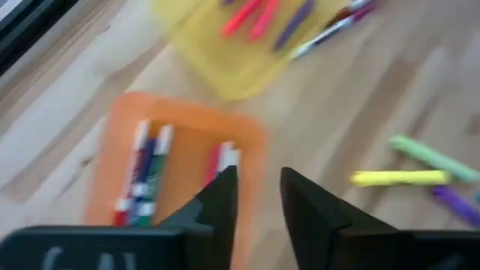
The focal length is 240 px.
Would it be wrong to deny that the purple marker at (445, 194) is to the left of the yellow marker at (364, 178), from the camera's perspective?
No.

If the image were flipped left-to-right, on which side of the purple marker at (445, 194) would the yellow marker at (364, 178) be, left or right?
Right.

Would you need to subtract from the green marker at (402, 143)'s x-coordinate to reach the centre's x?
Yes.

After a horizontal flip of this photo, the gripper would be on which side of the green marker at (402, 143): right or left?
Right.

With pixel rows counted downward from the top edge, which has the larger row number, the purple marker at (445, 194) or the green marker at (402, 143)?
The purple marker.

